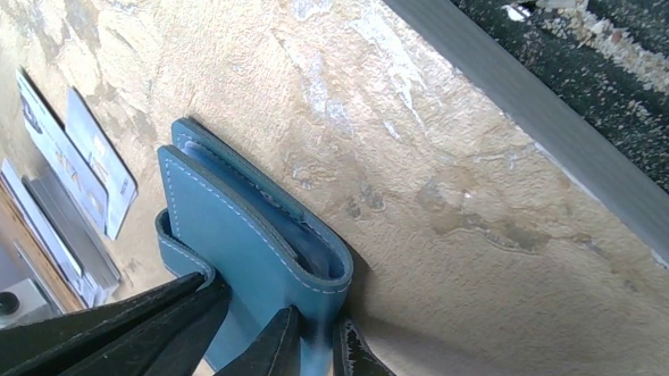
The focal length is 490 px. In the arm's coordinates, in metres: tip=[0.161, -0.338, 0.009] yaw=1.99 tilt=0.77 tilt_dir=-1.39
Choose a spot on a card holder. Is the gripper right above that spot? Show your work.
Card holder: at (241, 234)
Where the gripper would land: (331, 308)
Offset right in the image ≈ -0.024 m
Offset up in the image ≈ 0.024 m
Image right, in the arm's axes = (cos(yaw), sin(yaw)) = (cos(1.99), sin(1.99)) = (-0.407, 0.913)
Image up, in the arm's axes = (-sin(yaw), cos(yaw)) = (-0.913, -0.407)
Move = offset right * image right + offset up * image up = -0.024 * (-0.407, 0.913) + 0.024 * (-0.913, -0.407) = (-0.012, -0.032) m
Goal = tip + move = (0.161, -0.338) + (-0.012, -0.032) = (0.149, -0.370) m
Length of the move = sqrt((-0.012)^2 + (-0.032)^2) = 0.034 m
Lined up (within 0.02 m)? 0.034 >= 0.02, so no
